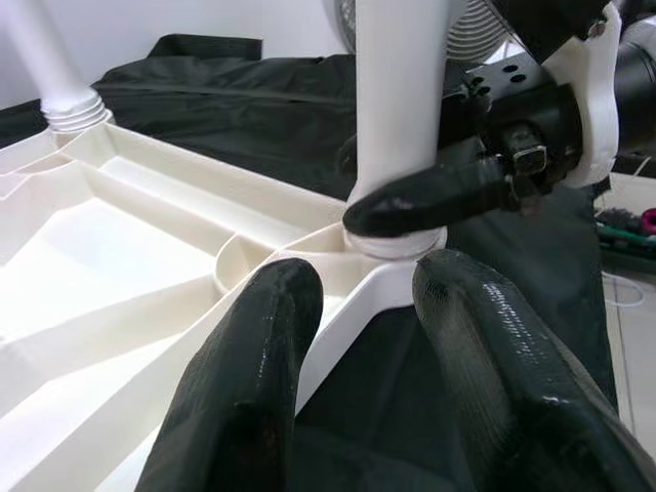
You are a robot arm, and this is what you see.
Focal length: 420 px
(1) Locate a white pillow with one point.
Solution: not visible
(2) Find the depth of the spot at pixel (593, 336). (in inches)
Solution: 8.3
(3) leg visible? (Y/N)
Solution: Y
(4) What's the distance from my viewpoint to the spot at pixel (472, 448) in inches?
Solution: 2.7
